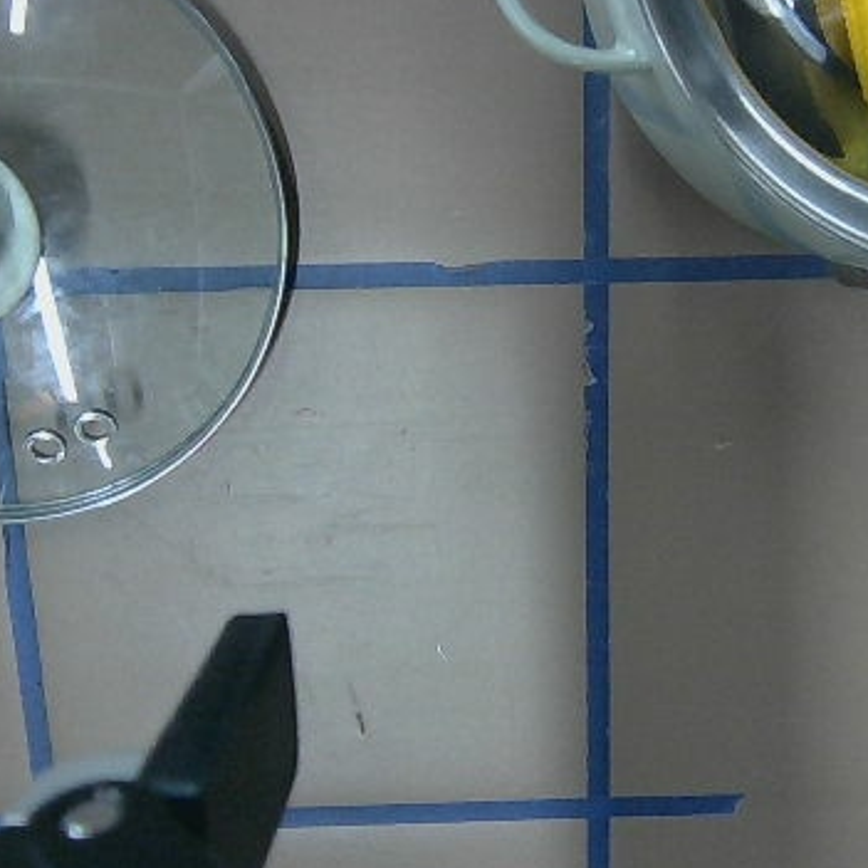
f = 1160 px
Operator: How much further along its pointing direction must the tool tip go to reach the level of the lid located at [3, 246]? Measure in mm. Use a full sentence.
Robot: To be level with the lid located at [3, 246], the gripper must still advance 254mm.
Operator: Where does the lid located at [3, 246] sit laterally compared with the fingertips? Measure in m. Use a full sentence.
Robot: Compared with the fingertips, the lid located at [3, 246] sits off to the side by 0.211m to the left.
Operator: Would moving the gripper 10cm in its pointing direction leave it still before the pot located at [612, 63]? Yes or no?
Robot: yes
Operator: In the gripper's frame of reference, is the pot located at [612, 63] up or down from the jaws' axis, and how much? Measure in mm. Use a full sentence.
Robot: The gripper's vertical error to the pot located at [612, 63], expressed in its own frame, is 86mm up.
